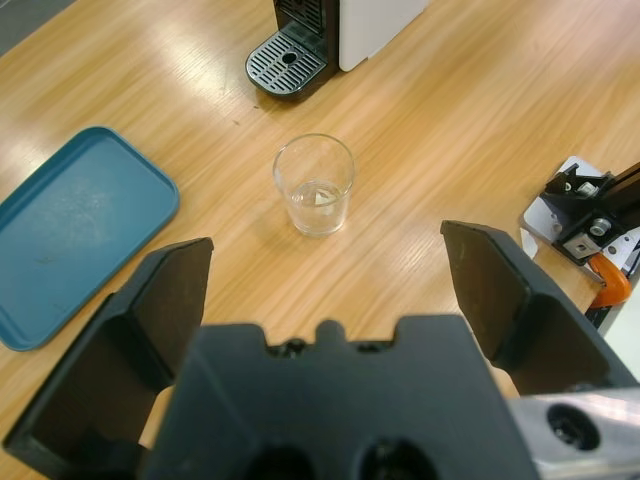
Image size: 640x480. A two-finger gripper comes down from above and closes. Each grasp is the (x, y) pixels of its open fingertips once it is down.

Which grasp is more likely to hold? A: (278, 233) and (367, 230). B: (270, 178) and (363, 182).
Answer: B

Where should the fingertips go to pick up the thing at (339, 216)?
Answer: [[269, 185], [362, 175]]

